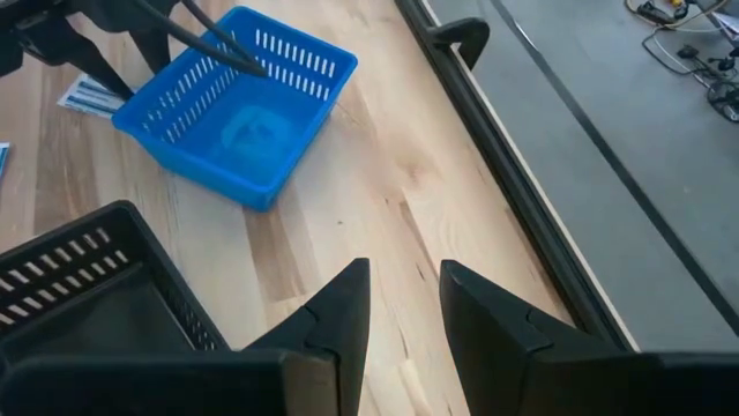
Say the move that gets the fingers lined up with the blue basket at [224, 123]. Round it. left: 13 centimeters / up: 1 centimeter
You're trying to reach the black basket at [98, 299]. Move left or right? left
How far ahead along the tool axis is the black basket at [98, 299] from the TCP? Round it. 10 centimeters
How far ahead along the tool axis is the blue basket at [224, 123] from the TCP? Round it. 23 centimeters
